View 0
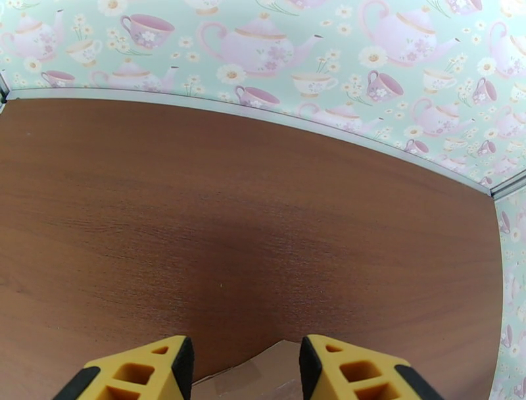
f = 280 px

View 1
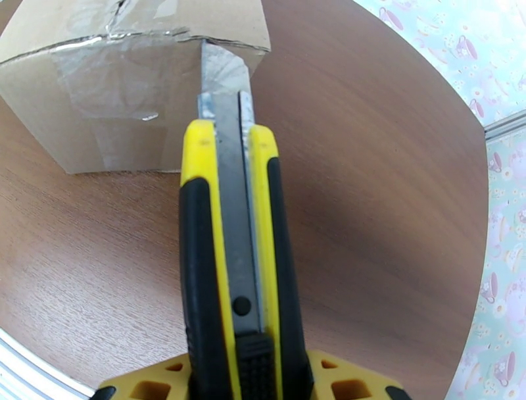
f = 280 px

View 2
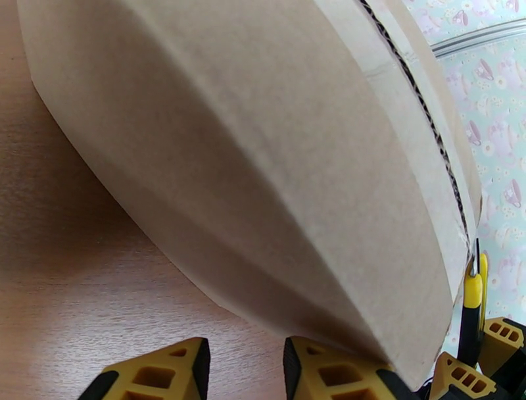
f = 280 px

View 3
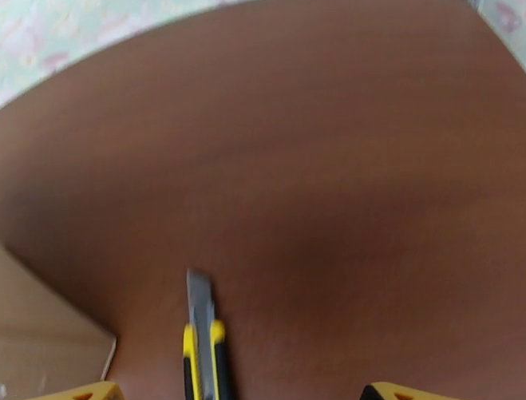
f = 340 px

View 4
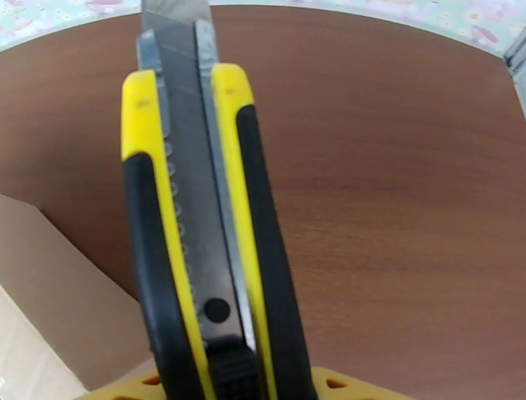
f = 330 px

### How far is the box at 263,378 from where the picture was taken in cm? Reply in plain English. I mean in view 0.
The picture puts the box at 263,378 at a depth of 26.5cm.

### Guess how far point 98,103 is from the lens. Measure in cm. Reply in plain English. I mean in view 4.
Along the camera's viewing axis, point 98,103 is 34.4cm out.

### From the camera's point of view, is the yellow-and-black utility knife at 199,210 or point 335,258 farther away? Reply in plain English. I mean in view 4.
Of the two, point 335,258 and the yellow-and-black utility knife at 199,210, the farther is point 335,258.

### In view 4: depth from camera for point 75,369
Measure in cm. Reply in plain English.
The picture puts point 75,369 at a depth of 11.8cm.

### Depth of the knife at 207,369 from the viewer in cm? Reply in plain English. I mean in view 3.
The camera depth at the knife at 207,369 is 20.3cm.

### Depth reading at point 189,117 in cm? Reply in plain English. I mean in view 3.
Point 189,117 lies at roughly 31.6cm from the camera.

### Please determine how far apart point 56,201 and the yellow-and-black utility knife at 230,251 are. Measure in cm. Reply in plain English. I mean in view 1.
A straight line from point 56,201 to the yellow-and-black utility knife at 230,251 would be 21.4cm long.

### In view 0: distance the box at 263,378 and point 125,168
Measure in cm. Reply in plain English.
Point 125,168 lies at a distance from the box at 263,378 of about 28.8cm.

